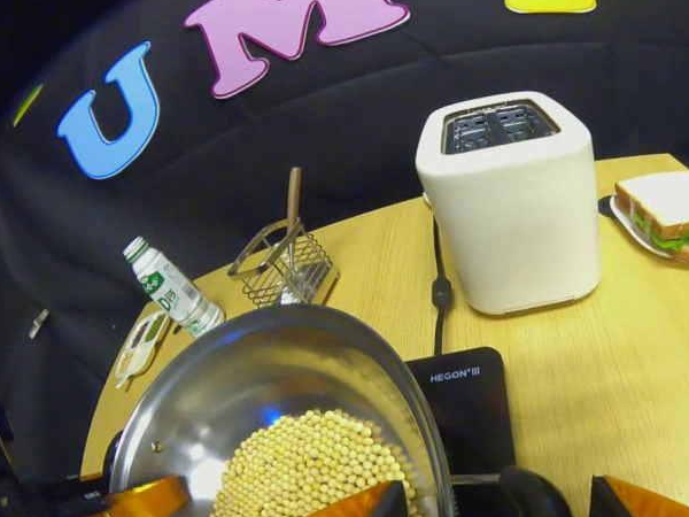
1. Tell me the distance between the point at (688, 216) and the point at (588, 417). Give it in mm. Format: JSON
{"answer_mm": 214}
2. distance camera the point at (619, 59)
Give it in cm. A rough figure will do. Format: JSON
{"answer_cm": 45}
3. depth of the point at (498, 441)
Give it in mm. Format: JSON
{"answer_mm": 169}
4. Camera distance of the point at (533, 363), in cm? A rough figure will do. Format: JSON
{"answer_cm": 24}
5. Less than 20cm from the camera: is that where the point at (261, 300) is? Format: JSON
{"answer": false}
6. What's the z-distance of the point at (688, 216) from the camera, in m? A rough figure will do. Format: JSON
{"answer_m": 0.21}
